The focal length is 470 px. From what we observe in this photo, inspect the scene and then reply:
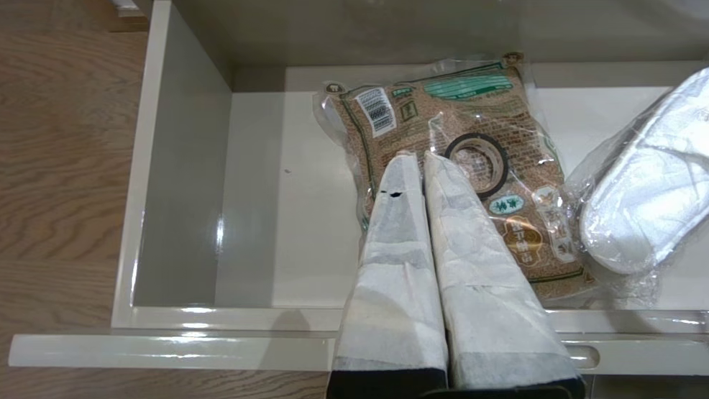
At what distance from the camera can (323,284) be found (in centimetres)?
48.6

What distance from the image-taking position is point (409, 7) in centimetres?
41.4

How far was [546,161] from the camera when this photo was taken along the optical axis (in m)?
0.451

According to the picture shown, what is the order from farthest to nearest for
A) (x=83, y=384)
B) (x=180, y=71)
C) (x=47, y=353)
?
(x=83, y=384), (x=180, y=71), (x=47, y=353)

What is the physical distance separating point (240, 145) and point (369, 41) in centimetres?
18.2

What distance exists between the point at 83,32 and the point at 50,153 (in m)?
0.284

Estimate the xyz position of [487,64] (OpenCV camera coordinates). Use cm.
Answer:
(14.4, -14.7, 50.4)

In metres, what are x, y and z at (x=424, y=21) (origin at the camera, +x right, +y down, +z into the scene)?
(0.066, -0.168, 0.439)

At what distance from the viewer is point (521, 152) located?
449mm

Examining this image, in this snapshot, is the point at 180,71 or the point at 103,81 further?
the point at 103,81

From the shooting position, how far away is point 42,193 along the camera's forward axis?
3.241ft

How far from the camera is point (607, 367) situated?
0.824 ft

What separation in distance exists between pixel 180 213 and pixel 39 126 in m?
0.809

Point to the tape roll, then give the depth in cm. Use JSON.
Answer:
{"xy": [505, 165], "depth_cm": 44.6}

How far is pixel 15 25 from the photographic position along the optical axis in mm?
1093

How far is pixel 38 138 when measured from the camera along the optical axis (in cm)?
101.7

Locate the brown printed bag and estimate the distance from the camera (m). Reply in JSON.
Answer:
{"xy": [422, 106], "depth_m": 0.471}

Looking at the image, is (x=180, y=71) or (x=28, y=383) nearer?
(x=180, y=71)

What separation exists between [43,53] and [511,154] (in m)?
1.080
